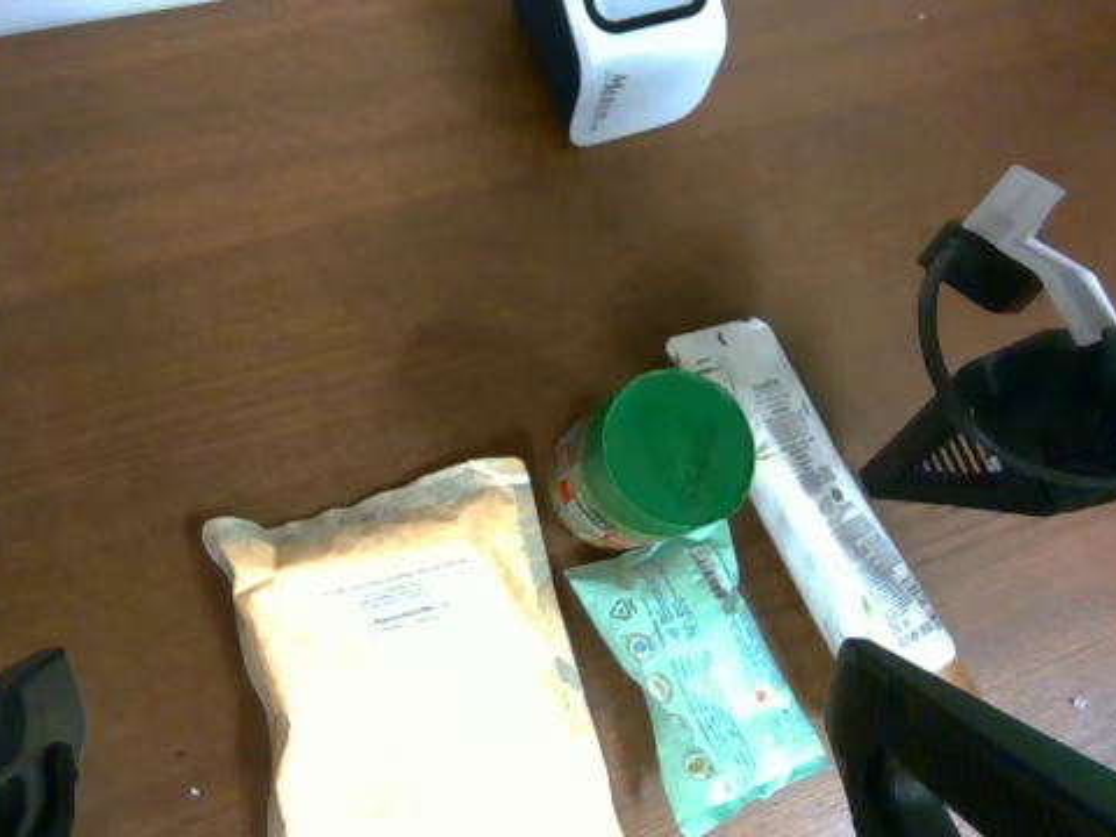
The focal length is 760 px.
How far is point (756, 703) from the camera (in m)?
0.33
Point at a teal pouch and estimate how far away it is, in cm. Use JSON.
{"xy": [740, 747], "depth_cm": 32.1}
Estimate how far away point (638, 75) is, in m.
0.39
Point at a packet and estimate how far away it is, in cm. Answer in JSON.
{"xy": [403, 631], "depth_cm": 32.5}
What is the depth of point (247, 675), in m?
0.33
